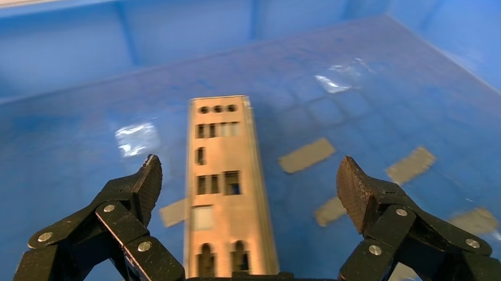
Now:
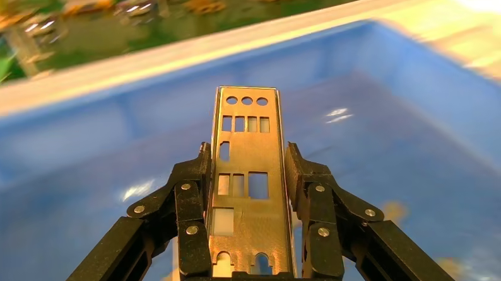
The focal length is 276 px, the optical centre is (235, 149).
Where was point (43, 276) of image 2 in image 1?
[30, 201]
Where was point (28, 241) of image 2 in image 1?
[15, 165]
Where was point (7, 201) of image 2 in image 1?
out of view
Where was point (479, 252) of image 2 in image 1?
out of view
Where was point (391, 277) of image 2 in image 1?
on the gripper
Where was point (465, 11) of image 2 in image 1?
out of view
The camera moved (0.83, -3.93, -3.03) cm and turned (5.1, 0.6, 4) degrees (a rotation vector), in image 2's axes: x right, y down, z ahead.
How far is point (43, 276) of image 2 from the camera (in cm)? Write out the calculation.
Match in image 1: (30, 201)
Lens distortion: small
With the camera's turn undone = (30, 201) rotated by (-5.1, -0.6, -4) degrees = (26, 242)
Shift in y = 242 - 276 = -34 px
Pixels from centre = 242 - 149 = 93 px
Depth = (focal length × move down - pixels from centre × move ahead) / shift = (276 × (-3.93) - 93 × (-3.03)) / (-34) = (-1084.68 - (-281.79)) / (-34) = -802.89 / (-34) = 23.6 cm
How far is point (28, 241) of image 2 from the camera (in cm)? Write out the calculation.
Match in image 1: (15, 165)
Lens distortion: small
With the camera's turn undone = (15, 165) rotated by (-5.1, -0.6, -4) degrees = (10, 206)
Shift in y = 206 - 241 = -35 px
Pixels from centre = 206 - 149 = 57 px
Depth = (focal length × move down - pixels from centre × move ahead) / shift = (276 × (-3.93) - 57 × (-3.03)) / (-35) = (-1084.68 - (-172.71)) / (-35) = -911.97 / (-35) = 26.1 cm
